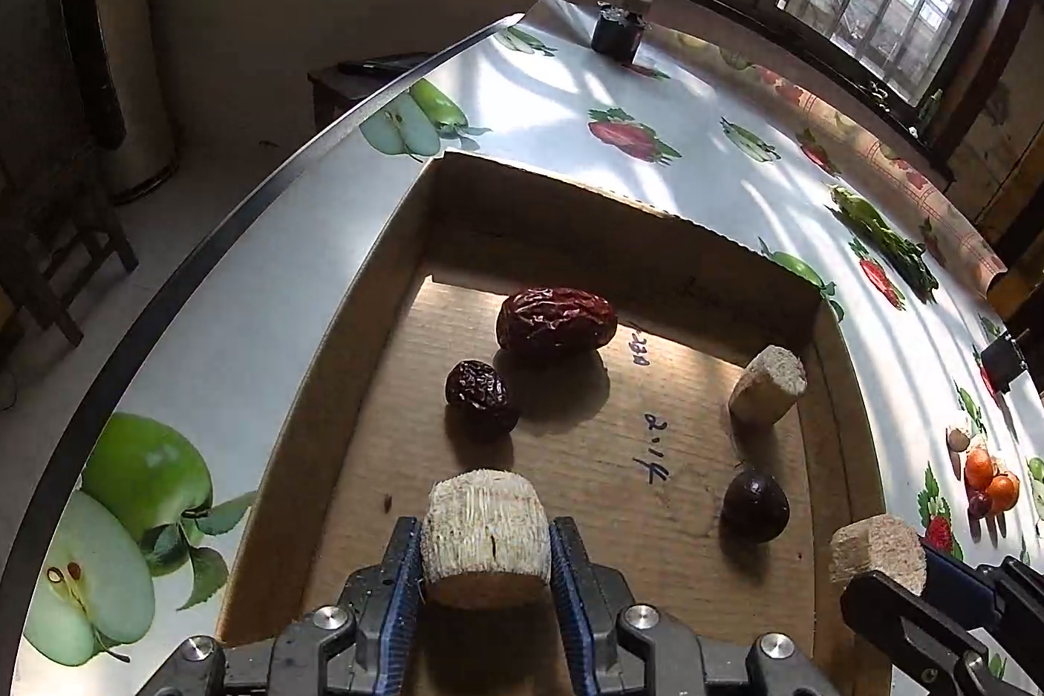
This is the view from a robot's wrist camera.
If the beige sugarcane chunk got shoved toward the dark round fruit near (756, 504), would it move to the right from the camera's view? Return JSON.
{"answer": "yes"}

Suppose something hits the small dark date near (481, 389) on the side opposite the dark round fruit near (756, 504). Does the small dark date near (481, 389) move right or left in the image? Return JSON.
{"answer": "right"}

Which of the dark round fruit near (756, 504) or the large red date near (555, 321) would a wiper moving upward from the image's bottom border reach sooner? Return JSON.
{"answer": "the dark round fruit"}

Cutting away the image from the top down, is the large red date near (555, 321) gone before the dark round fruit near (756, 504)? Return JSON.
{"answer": "yes"}

